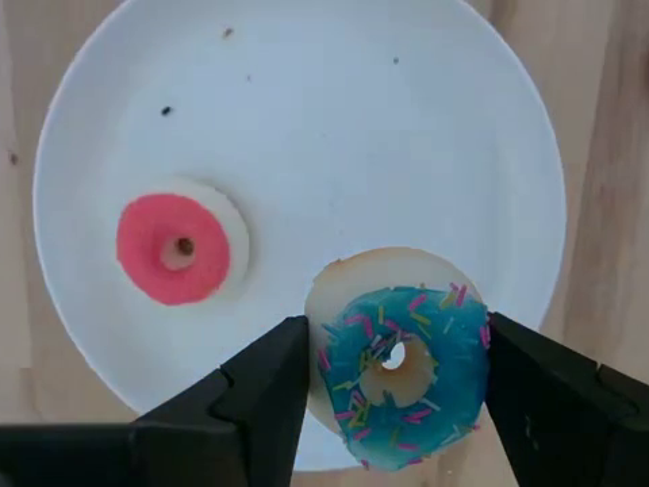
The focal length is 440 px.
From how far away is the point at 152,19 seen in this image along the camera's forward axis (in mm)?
156

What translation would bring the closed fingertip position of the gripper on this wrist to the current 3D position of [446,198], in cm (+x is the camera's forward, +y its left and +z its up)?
(6.5, -3.3, 3.8)

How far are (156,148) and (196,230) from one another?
4.1cm

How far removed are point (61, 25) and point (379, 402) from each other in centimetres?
17.8

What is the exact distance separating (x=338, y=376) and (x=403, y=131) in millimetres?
108

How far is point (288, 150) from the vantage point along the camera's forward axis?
6.83 inches

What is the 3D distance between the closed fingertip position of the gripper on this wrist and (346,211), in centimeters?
7.6

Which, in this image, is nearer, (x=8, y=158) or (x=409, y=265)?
(x=409, y=265)

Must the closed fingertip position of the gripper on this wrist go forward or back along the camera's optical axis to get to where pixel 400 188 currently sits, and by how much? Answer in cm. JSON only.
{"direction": "forward", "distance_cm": 6.6}

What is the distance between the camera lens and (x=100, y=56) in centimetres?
15.5

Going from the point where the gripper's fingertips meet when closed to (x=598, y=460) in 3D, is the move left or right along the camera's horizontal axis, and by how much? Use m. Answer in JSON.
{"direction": "right", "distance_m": 0.022}

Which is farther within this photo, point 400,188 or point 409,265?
point 400,188

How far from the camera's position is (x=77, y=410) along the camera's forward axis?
0.659ft

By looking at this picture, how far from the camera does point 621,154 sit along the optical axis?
0.559 ft

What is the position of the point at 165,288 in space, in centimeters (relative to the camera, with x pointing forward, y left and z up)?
(16.4, 5.8, -1.7)

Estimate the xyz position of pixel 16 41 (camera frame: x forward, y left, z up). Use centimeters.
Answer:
(17.2, 11.7, 7.7)

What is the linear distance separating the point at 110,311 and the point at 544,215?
0.564ft

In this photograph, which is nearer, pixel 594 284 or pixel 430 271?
pixel 430 271

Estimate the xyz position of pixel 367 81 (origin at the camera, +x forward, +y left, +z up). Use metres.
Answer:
(0.167, -0.016, 0.062)

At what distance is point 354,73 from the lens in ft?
0.547

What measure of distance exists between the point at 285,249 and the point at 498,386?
0.109 metres

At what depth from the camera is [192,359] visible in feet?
0.612

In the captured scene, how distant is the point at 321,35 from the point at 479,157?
0.248 feet

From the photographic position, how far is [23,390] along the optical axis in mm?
200

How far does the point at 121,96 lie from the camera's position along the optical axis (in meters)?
0.167
